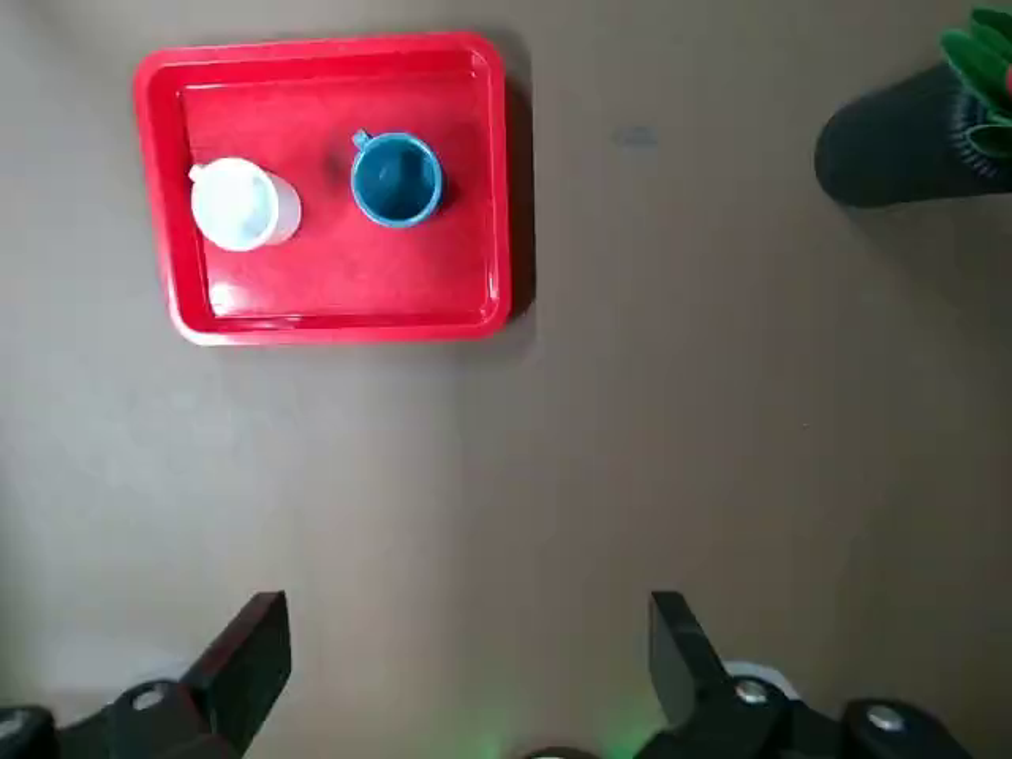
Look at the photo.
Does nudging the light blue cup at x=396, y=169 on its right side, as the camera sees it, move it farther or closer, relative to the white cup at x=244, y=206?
closer
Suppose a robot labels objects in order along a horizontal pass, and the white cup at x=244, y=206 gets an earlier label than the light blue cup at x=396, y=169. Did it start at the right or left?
left
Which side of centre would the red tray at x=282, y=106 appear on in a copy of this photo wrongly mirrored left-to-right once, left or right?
right
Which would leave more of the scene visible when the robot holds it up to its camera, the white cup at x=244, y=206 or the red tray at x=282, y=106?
the white cup
